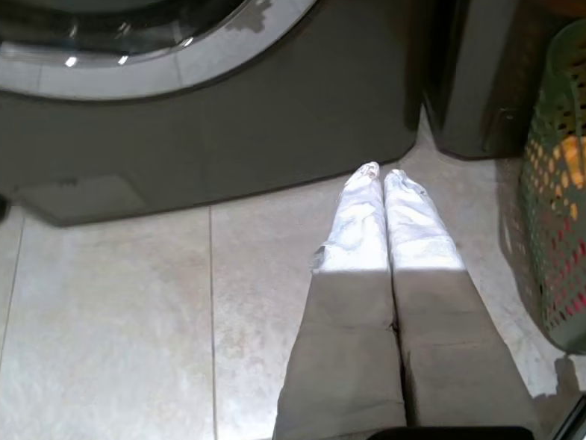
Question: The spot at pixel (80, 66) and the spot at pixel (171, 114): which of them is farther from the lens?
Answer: The spot at pixel (171, 114) is deeper.

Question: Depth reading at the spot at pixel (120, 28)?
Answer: I'd say 0.533 metres.

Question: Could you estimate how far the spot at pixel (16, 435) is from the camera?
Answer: Close to 0.735 metres.

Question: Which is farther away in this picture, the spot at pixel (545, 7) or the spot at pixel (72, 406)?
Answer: The spot at pixel (72, 406), I'd say.

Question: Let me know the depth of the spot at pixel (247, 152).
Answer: The camera is 0.726 metres from the spot at pixel (247, 152).

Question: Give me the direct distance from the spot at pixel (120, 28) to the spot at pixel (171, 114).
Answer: Around 0.125 metres, point to point.

